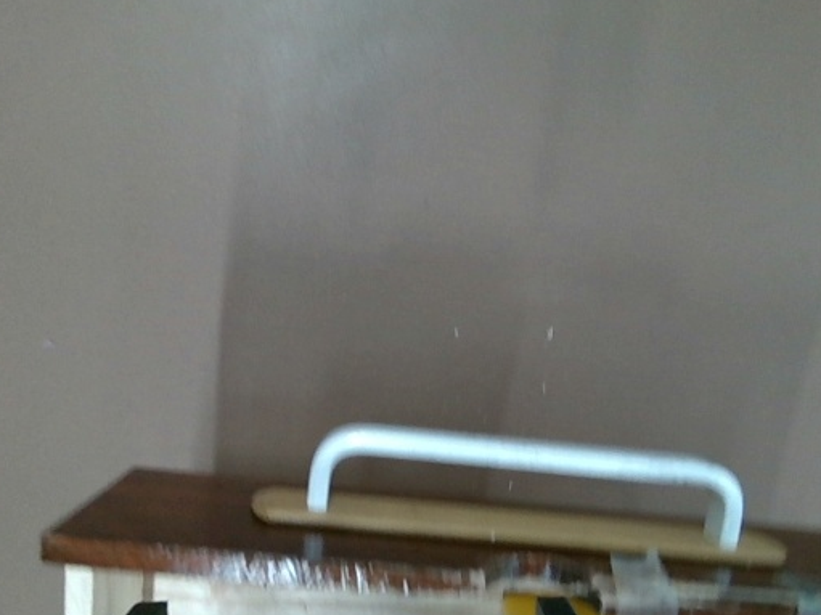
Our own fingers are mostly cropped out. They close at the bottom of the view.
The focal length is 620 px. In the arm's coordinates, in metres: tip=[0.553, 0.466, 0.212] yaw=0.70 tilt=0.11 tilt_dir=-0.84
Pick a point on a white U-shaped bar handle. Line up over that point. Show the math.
White U-shaped bar handle: pixel (352, 440)
Spot straight below the gripper: (359, 539)
Offset right in the image ≈ -0.004 m
Offset up in the image ≈ 0.025 m
Image right, in the arm's axes = (cos(yaw), sin(yaw)) = (cos(0.70), sin(0.70)) = (0.765, 0.644)
Image up, in the arm's axes = (-sin(yaw), cos(yaw)) = (-0.644, 0.765)
Move = offset right * image right + offset up * image up = -0.004 * (0.765, 0.644) + 0.025 * (-0.644, 0.765) = (-0.019, 0.017) m
Target = tip + move = (0.553, 0.466) + (-0.019, 0.017) = (0.534, 0.483) m
Length of the move = sqrt((-0.019)^2 + 0.017^2) = 0.025 m
Lined up before the move (within 0.02 m)? 0.025 >= 0.02, so no
